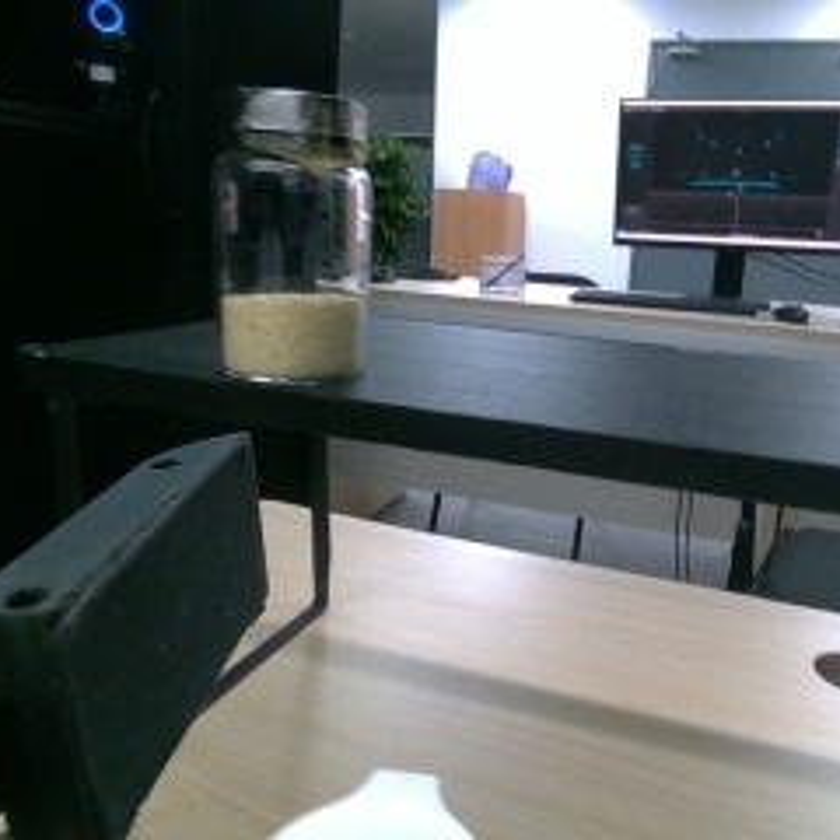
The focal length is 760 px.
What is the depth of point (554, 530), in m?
2.22
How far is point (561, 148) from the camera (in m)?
4.66
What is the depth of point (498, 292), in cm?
183.3
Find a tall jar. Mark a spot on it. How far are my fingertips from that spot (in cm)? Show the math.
Where the fingertips would meet: at (589, 461), depth ~ 11.2 cm
Tall jar: at (292, 183), depth ~ 27.3 cm
Forward = object depth - fingertip depth = 27.3 - 11.2 = 16.1 cm
Right of the fingertips ~ -9.4 cm
Down from the fingertips ~ -9.0 cm
Total distance = sqrt(forward**2 + right**2 + down**2) = sqrt(16.1**2 + (-9.4)**2 + (-9.0)**2) = 20.7 cm
